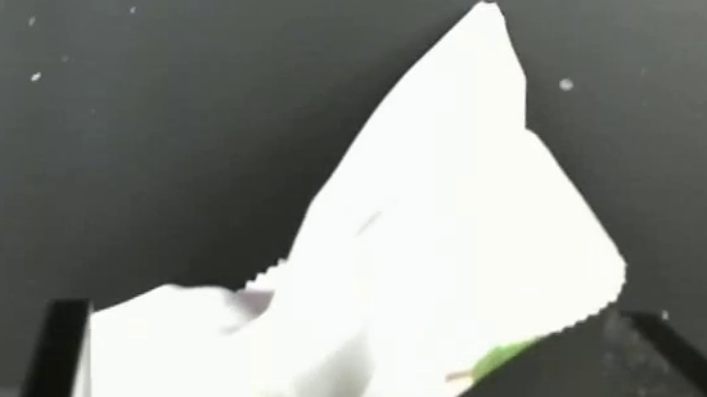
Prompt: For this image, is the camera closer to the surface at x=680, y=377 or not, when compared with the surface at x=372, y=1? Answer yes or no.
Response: yes

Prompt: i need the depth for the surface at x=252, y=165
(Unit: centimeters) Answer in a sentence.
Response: From where the picture was taken, the surface at x=252, y=165 is about 22.9 centimetres away.

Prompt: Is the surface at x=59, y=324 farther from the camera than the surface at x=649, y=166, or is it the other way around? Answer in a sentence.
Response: Out of the surface at x=59, y=324 and the surface at x=649, y=166, the one further from the camera is the surface at x=649, y=166.

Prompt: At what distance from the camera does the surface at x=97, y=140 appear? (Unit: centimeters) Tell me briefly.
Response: The surface at x=97, y=140 sits 22.5 centimetres from the camera.

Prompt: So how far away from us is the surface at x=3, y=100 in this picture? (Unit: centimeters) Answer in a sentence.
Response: The distance from the camera to the surface at x=3, y=100 is 22.2 centimetres.

